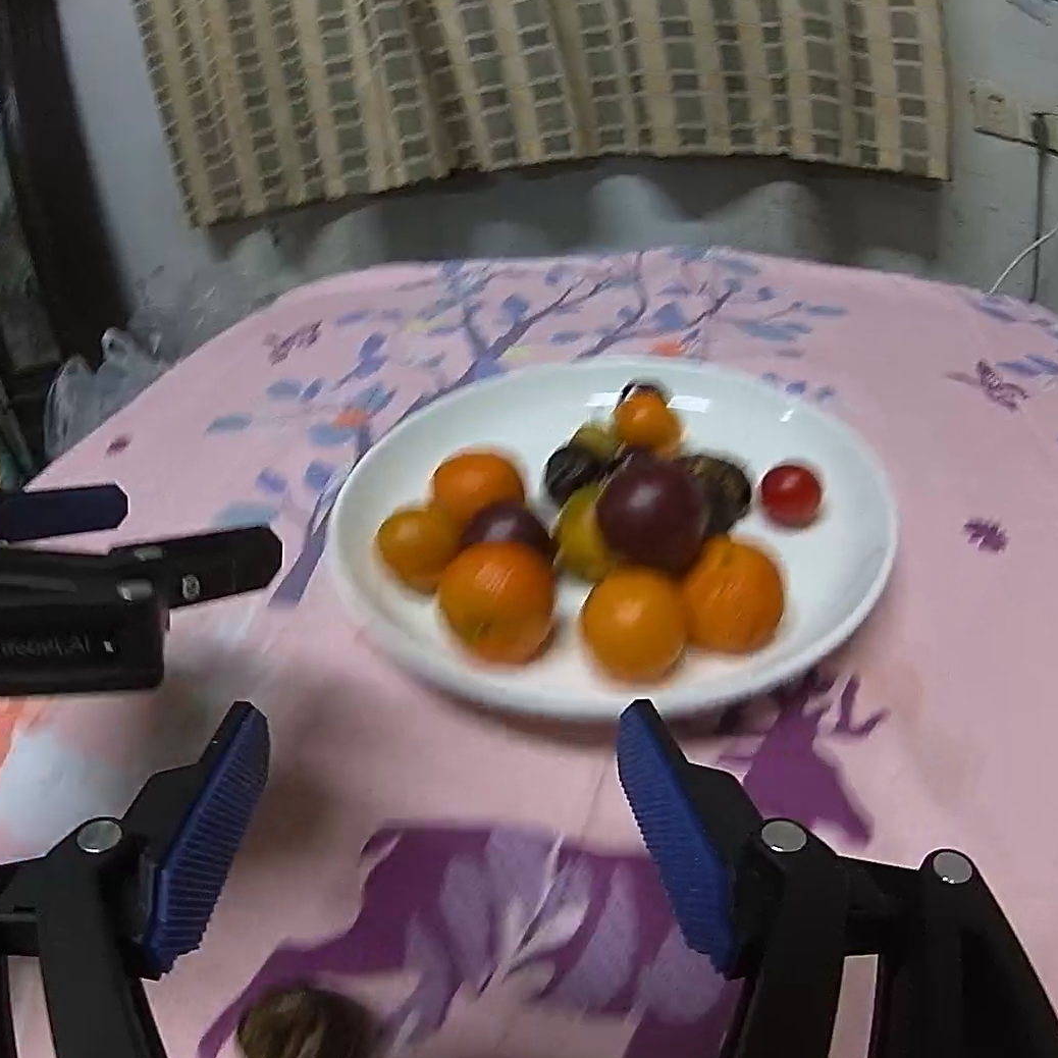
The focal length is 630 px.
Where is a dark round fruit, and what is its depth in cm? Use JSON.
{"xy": [653, 512], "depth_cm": 20.1}
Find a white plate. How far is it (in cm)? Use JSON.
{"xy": [840, 562], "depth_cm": 22.3}
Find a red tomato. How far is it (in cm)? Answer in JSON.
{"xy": [789, 493], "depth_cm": 24.4}
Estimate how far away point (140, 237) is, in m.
1.325
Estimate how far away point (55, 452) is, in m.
1.095
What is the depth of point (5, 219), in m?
1.156
